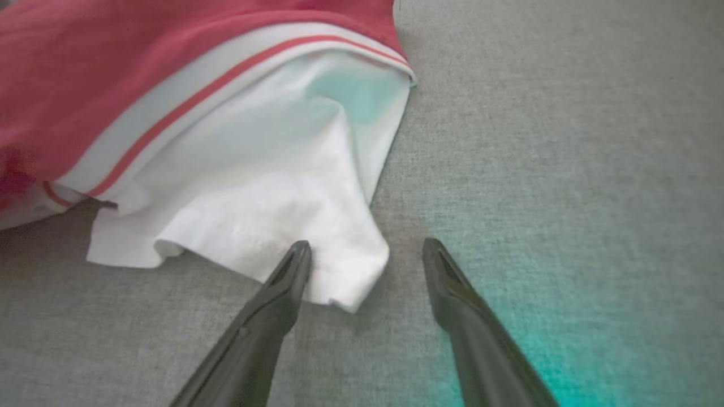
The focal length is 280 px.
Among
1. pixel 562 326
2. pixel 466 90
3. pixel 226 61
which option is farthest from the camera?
pixel 466 90

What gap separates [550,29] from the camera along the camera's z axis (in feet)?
0.507

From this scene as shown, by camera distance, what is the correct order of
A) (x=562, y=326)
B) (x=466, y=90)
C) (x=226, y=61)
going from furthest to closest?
(x=466, y=90)
(x=226, y=61)
(x=562, y=326)

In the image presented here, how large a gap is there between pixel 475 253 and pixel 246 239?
0.082 metres

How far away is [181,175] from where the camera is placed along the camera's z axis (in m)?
0.114

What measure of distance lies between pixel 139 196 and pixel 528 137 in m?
0.162

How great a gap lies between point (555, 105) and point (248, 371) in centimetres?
15.3

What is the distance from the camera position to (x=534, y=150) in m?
0.110

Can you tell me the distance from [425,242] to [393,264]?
0.013 metres

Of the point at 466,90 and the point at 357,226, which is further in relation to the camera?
the point at 466,90

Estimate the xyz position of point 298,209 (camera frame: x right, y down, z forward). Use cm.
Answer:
(-2.4, -0.6, 10.6)

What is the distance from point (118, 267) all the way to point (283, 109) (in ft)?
0.317

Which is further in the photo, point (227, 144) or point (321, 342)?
point (227, 144)

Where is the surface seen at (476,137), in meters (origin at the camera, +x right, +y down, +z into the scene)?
(0.049, -0.038, 0.118)

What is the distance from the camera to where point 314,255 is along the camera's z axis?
0.328ft

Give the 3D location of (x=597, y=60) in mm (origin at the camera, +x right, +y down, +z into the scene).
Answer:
(118, -83, 134)

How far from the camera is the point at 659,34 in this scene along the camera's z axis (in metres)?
0.140

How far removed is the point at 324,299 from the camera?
0.302 ft

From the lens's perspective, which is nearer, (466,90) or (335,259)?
(335,259)

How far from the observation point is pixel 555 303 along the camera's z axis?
3.27 inches

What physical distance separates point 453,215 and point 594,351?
57 millimetres

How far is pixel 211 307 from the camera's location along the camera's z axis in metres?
0.101

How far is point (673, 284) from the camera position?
0.080 m
